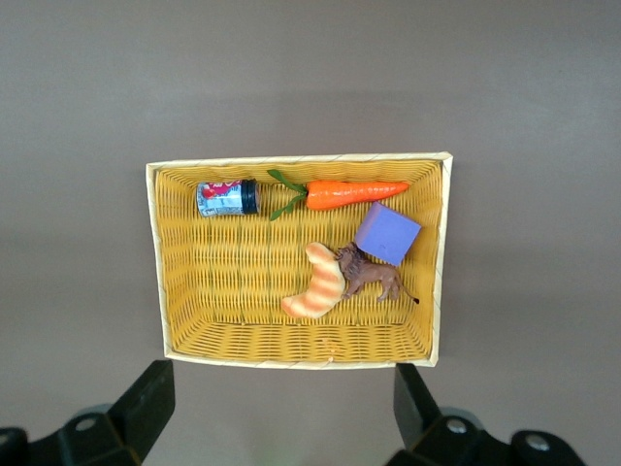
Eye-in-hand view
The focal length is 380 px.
Question: Give the depth of the yellow basket at (x=291, y=160) relative to the camera. No need to be exact. Say it as you would aloud.
Answer: Forty-seven centimetres.

Question: Can you tell how far the spot at pixel (x=388, y=440) is from the camera? No need to be exact. Say it as you would aloud.
Answer: Sixty-one centimetres.

Question: Which one is closer to the lens, the spot at pixel (x=580, y=382) or the spot at pixel (x=354, y=21), in this image?
Answer: The spot at pixel (x=354, y=21).

Question: What distance separates the spot at pixel (x=377, y=329) from the camera? No need to be exact. Say it as you would aloud.
Answer: Fifty-six centimetres.

Question: Distance from camera to the spot at pixel (x=117, y=237): does it exceed 120 centimetres?
Answer: No.

Question: Is the spot at pixel (x=354, y=73) less than 90 centimetres away from where the picture was taken?
Answer: Yes.

Question: How far off is the spot at pixel (x=65, y=109) from whoever took this picture? No need to be exact. Say it as you would aloud.
Answer: Fifty-four centimetres.

Question: How far apart, point to point, are the yellow basket at (x=291, y=160) and the spot at pixel (x=354, y=73)? No need to be exact. Say it as you would aloud.
Answer: Sixteen centimetres.

